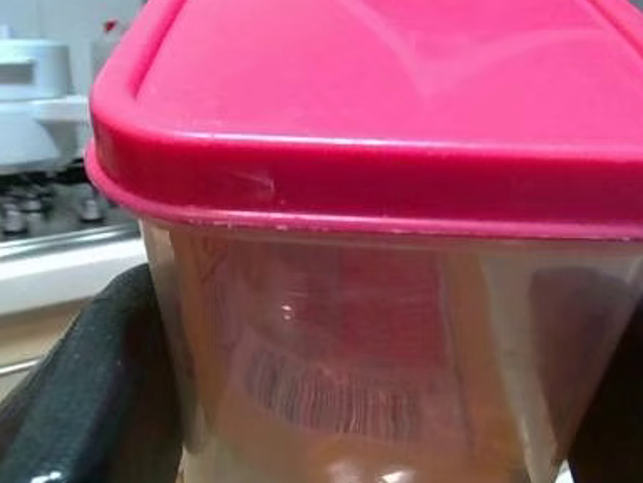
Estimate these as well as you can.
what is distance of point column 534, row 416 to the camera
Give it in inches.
3.1 inches.
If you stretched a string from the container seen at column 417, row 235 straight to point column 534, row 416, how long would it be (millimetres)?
About 34 millimetres, straight-line.
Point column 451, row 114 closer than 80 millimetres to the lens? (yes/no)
Yes.
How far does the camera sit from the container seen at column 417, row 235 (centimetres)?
Maybe 5.9 centimetres.
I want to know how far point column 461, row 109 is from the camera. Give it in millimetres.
62 millimetres or so.
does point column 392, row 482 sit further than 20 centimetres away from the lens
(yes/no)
No.
